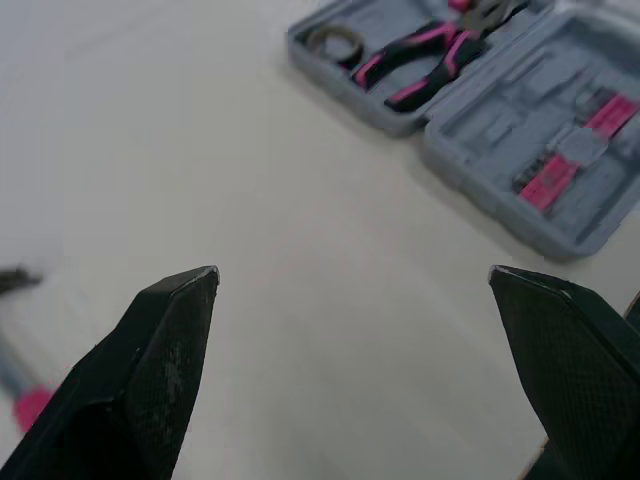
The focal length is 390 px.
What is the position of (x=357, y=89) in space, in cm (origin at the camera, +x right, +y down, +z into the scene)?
(2.3, -9.8, 25.3)

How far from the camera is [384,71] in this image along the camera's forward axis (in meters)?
0.28

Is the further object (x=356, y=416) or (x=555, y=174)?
(x=555, y=174)

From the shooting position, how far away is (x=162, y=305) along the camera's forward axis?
7.1 cm

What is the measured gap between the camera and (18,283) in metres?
0.21

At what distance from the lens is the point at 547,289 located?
0.08 metres

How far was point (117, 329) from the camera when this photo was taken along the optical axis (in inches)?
2.63

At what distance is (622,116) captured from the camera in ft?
0.83

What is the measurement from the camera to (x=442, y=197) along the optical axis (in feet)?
0.80

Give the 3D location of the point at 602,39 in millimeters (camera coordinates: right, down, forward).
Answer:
(212, -152, 295)

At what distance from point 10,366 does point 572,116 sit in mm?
364

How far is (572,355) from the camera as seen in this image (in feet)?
0.23

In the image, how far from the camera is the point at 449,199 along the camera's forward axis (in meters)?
0.24

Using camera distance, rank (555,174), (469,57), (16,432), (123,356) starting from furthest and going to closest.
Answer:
1. (469,57)
2. (555,174)
3. (16,432)
4. (123,356)

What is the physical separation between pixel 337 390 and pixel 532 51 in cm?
26.7

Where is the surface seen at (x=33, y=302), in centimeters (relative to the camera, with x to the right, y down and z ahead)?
(-15.5, 3.3, 20.8)

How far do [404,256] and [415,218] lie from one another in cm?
2.7

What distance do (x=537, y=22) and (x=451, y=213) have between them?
17.8 cm

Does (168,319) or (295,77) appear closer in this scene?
(168,319)

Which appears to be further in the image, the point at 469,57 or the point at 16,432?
the point at 469,57

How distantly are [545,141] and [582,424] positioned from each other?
0.24 meters

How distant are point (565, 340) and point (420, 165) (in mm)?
196

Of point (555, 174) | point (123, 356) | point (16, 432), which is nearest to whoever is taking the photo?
point (123, 356)
